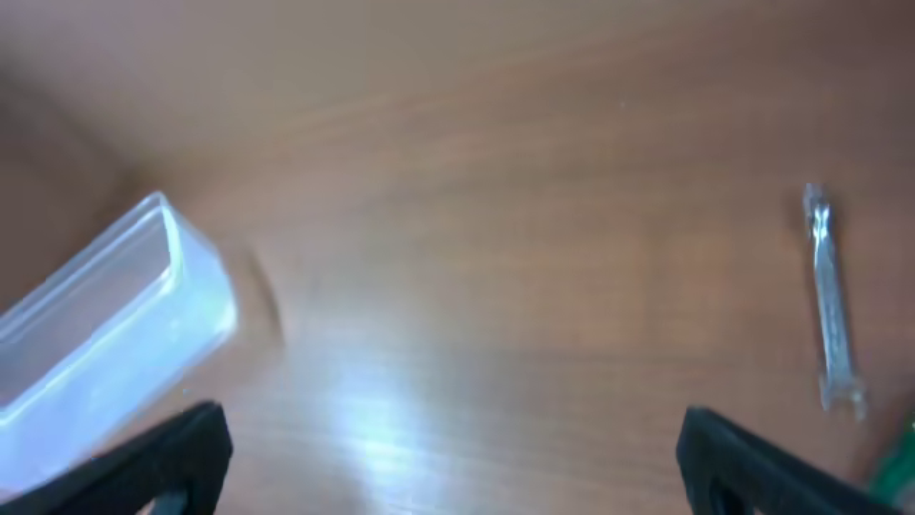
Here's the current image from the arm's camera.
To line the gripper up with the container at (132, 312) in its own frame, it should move 30cm to the left and 15cm down.
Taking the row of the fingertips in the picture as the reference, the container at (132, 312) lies above it.
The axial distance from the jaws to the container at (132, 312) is 29cm.
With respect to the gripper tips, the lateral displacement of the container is 30cm to the left.
